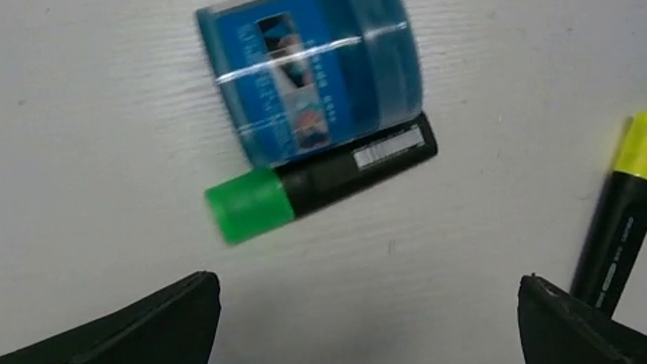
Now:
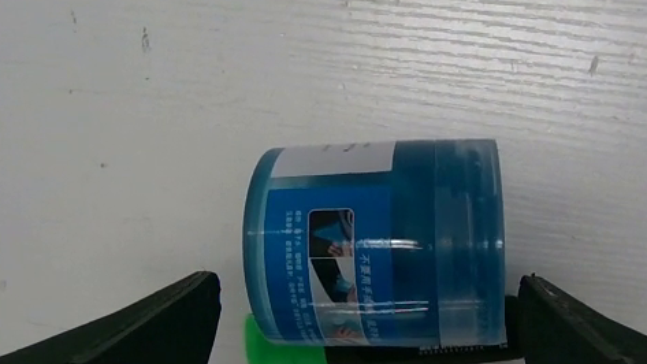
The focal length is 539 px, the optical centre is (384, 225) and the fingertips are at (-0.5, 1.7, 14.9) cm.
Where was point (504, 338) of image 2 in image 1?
[420, 109]
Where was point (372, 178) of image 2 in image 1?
out of view
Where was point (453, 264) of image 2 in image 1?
[379, 49]
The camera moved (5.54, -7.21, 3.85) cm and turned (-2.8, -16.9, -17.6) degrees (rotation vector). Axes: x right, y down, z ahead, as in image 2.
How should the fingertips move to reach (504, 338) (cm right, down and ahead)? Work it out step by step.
Same point in image 1: (420, 109)
Lens distortion: small
Without the rotation = (420, 109) rotated by (2.8, 16.9, 17.6) degrees = (629, 115)
Shift in y = 115 - 338 = -223 px
Pixels from centre = 115 - 225 = -110 px
Depth = (focal length · move down - pixels from centre · move ahead) / shift = (539 · (-7.21) - (-110) · 3.85) / (-223) = (-3886.19 - (-423.5)) / (-223) = -3462.69 / (-223) = 15.5 cm
Right of the camera = (x - centre x) · depth / focal length = (504 - 384) · 15.5 / 539 = 3.5 cm
Down from the camera = (y - centre y) · depth / focal length = (338 - 225) · 15.5 / 539 = 3.2 cm
From the fingertips = (right, down, depth) - fingertips = (3.5, 3.2, 15.5) - (-0.5, 1.7, 14.9) = (4.0, 1.5, 0.6) cm
Between the fingers? maybe
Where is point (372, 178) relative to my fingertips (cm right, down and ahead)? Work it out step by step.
Same point in image 1: out of view, so can't triangulate
Depth by eye ≈ 14.8 cm
Right of the camera = (x - centre x) · depth / focal length = (372 - 384) · 14.8 / 539 = -0.3 cm
Down from the camera = (y - centre y) · depth / focal length = (178 - 225) · 14.8 / 539 = -1.3 cm
From the fingertips = (right, down, depth) - fingertips = (-0.3, -1.3, 14.8) - (-0.5, 1.7, 14.9) = (0.2, -3.0, -0.1) cm
Between the fingers? no
